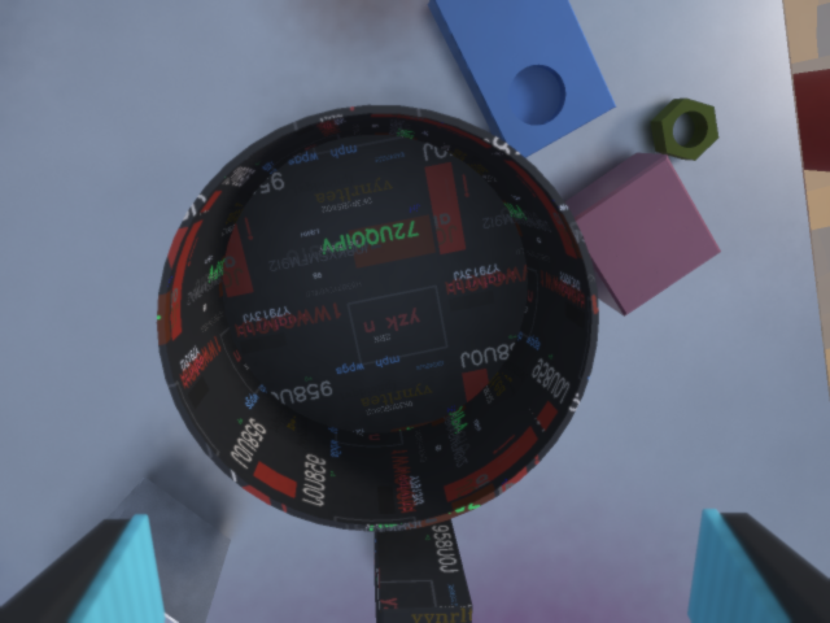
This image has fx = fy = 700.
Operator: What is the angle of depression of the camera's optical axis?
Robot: 75 degrees
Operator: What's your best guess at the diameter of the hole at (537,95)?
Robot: 0.020 m
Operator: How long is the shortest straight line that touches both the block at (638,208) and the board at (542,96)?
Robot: 0.020 m
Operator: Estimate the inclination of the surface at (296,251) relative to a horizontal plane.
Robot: 0 degrees
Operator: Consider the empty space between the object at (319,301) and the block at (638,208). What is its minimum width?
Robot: 0.006 m
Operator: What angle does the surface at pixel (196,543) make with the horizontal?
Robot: 90 degrees
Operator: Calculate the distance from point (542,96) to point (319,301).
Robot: 0.107 m
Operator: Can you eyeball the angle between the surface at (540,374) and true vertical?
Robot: 6 degrees
